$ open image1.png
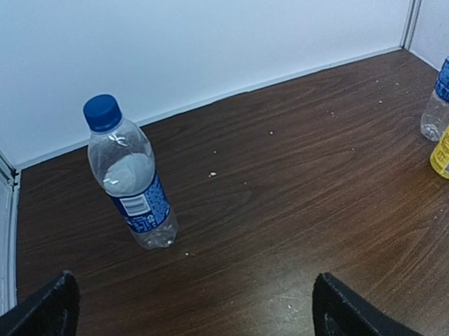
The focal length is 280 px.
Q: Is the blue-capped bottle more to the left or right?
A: left
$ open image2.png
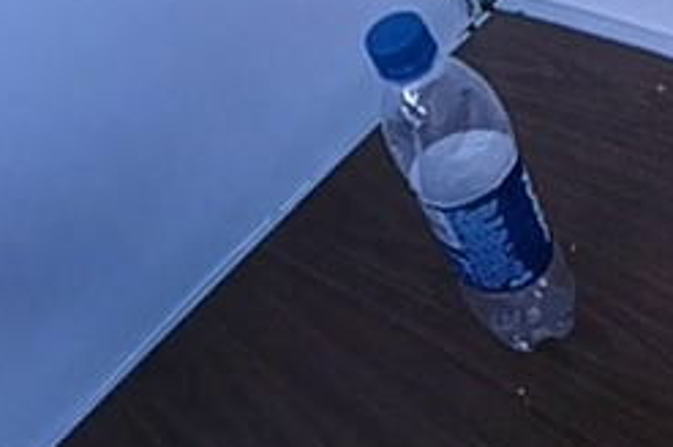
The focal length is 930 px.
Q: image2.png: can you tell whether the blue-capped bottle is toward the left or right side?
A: right
